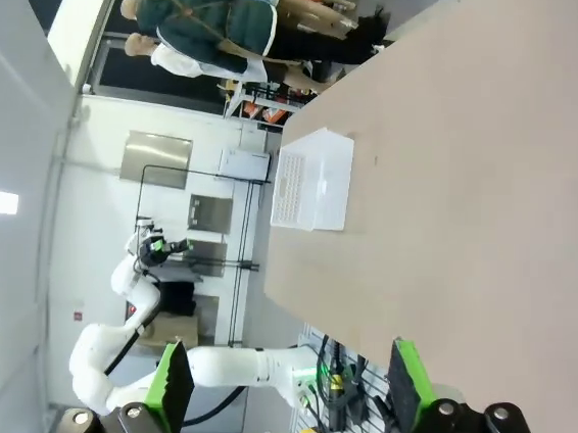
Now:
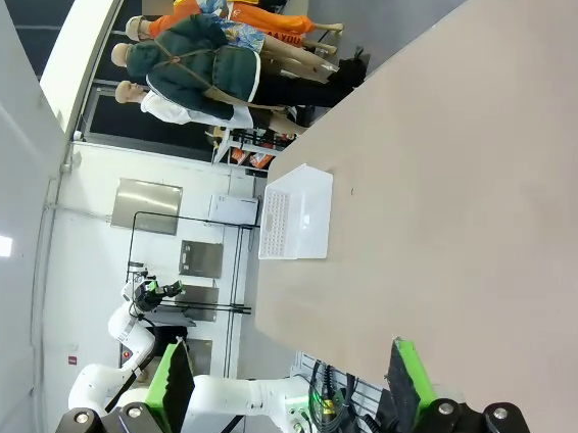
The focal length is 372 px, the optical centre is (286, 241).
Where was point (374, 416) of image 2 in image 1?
[384, 397]
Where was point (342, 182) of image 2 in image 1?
[364, 149]
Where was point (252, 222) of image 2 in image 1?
[263, 177]
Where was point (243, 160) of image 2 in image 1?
[255, 114]
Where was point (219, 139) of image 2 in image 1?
[231, 92]
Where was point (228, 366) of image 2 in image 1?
[234, 323]
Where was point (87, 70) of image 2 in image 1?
[97, 24]
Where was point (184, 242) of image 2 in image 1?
[193, 196]
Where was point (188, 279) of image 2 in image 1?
[196, 234]
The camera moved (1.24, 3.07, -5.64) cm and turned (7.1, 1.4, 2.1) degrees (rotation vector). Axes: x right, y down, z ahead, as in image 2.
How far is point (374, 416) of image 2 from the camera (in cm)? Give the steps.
Match in image 1: (384, 397)
Lens distortion: too large to triangulate
Depth ≈ 78.8 cm
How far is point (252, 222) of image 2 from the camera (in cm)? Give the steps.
Match in image 1: (263, 177)
Lens distortion: small
Without the rotation = (263, 177) rotated by (-7.1, -1.4, -2.1) degrees = (253, 225)
Shift in y = 225 − 222 = 3 px, too small to triangulate
Depth ≈ 427.5 cm
